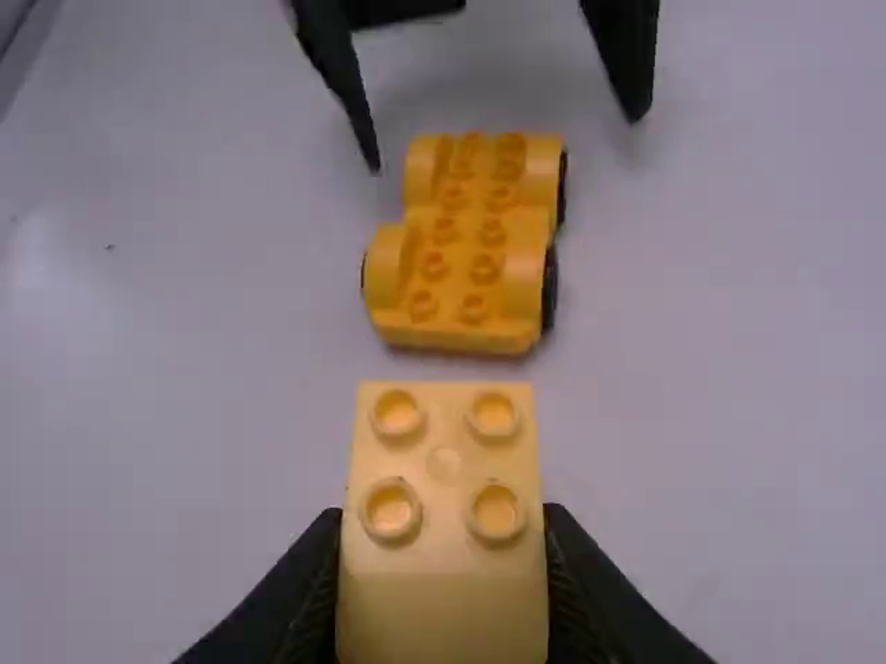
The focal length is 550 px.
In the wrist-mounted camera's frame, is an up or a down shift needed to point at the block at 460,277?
Up.

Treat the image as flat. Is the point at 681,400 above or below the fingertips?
Above.

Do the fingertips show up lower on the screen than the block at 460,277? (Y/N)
Y.

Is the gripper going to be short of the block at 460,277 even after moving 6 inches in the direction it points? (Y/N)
N.

